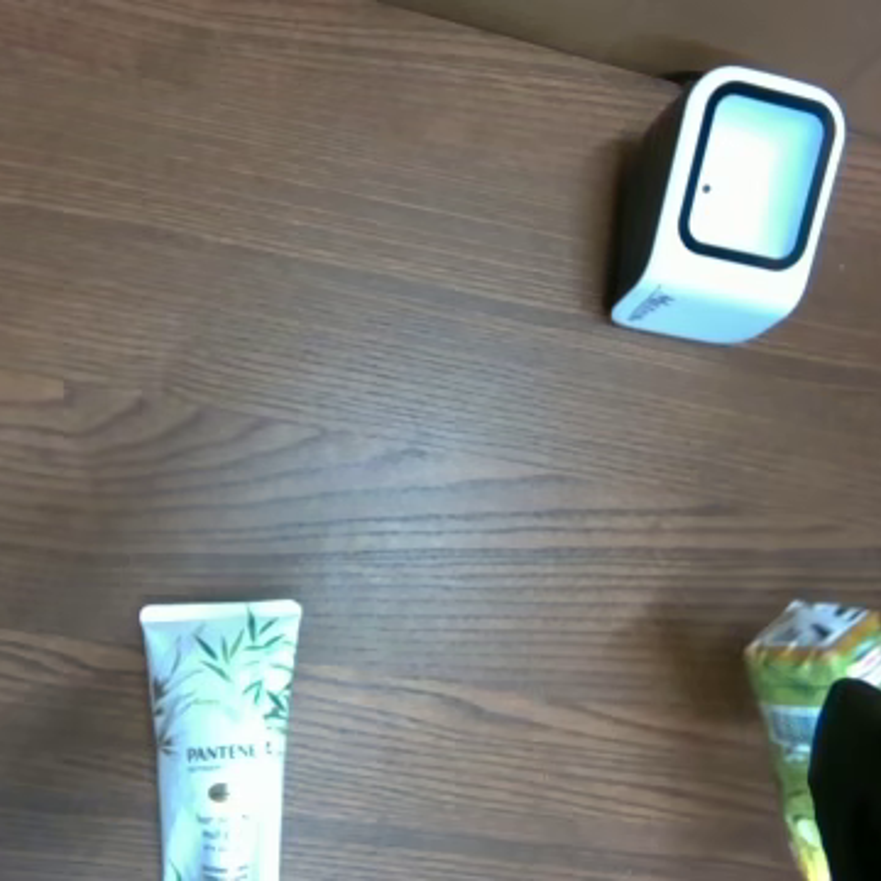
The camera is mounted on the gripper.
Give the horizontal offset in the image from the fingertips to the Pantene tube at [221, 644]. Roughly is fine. Left by 8 cm
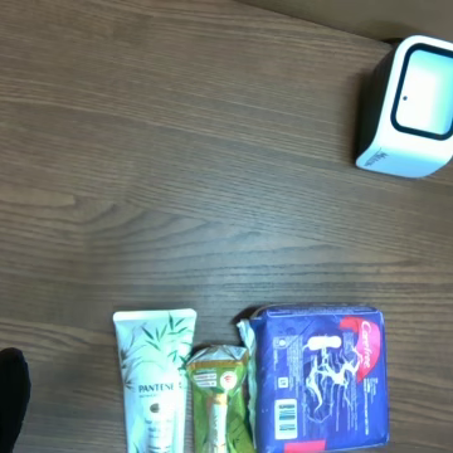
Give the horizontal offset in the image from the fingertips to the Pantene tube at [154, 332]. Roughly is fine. Left by 8 cm
